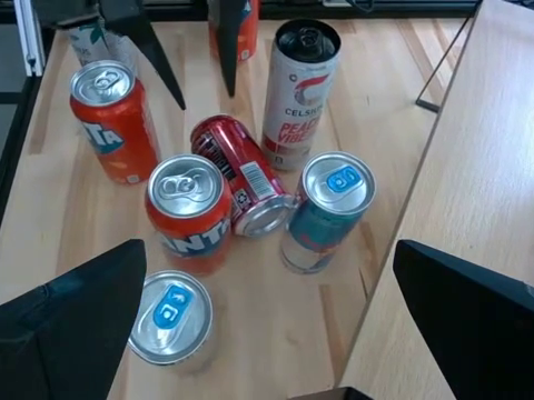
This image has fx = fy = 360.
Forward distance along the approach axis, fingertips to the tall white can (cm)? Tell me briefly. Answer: Still 21.9cm.
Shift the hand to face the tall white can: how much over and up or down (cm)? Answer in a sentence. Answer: I'd say 3.4cm to the right and 3.5cm up.
